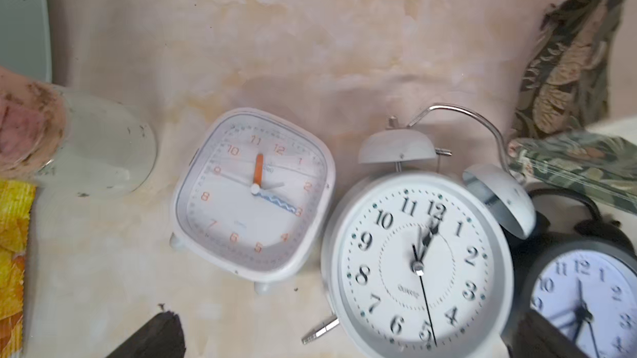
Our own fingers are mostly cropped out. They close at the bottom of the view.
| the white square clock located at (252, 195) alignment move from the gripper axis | 5.4 centimeters left and 3.8 centimeters down. |
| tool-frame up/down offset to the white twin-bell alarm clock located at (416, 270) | 5.9 centimeters down. |
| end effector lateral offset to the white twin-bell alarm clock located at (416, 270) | 4.2 centimeters right. |
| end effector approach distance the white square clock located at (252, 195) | 11.3 centimeters. |
